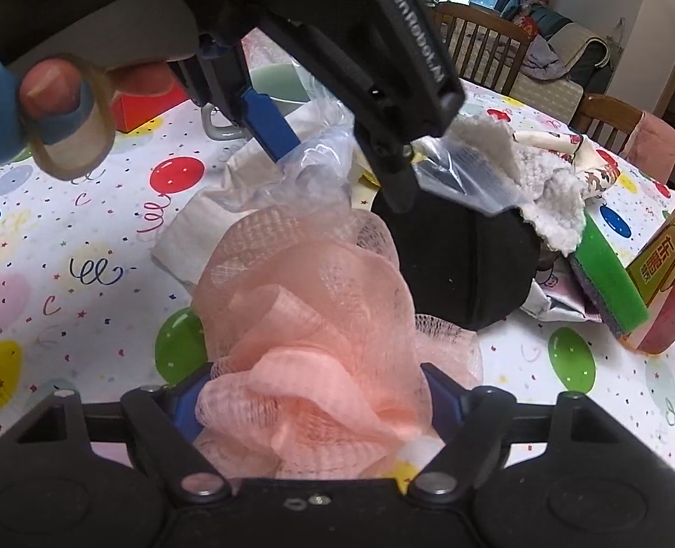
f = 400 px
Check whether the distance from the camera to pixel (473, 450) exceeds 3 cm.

yes

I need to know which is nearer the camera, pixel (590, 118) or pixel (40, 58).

pixel (40, 58)

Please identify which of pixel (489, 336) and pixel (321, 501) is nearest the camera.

pixel (321, 501)

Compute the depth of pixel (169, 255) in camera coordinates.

21.8 cm

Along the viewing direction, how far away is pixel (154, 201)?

25.6 cm

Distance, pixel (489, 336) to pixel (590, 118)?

89.5 cm

